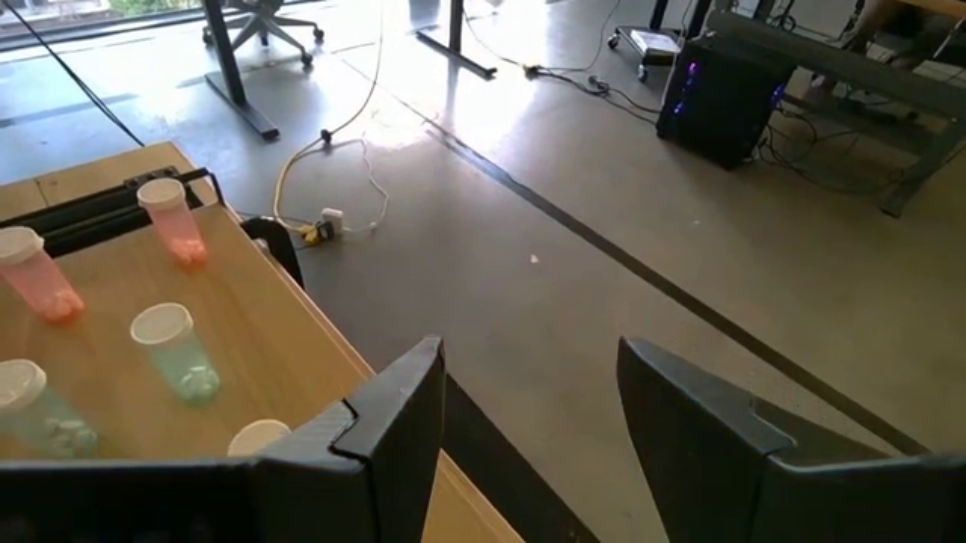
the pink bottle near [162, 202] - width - 2.6 cm
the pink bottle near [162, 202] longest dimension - 6.4 cm
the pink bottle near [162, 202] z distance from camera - 31.4 cm
